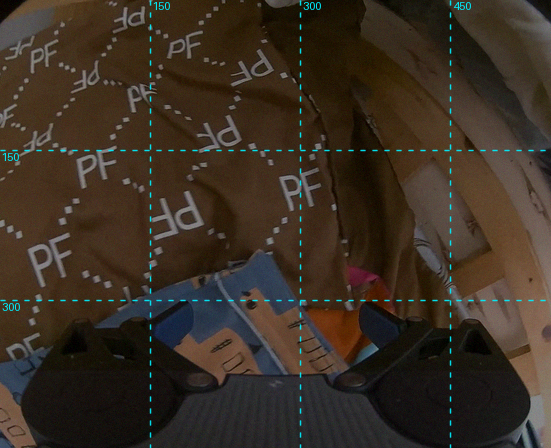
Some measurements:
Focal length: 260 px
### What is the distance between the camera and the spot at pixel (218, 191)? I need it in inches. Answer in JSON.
{"estimate_in": 6.9}

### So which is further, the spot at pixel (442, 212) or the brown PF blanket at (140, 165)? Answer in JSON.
{"estimate": "spot at pixel (442, 212)"}

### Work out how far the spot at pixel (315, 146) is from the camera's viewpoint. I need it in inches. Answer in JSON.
{"estimate_in": 7.8}

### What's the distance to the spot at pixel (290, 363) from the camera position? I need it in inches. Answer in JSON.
{"estimate_in": 6.1}

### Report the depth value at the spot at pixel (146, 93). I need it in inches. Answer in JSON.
{"estimate_in": 7.1}

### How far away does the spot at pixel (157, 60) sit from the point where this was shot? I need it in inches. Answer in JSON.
{"estimate_in": 7.4}

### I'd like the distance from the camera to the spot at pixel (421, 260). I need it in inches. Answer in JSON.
{"estimate_in": 9.5}

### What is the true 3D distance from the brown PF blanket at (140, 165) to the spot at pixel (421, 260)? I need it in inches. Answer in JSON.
{"estimate_in": 10.7}

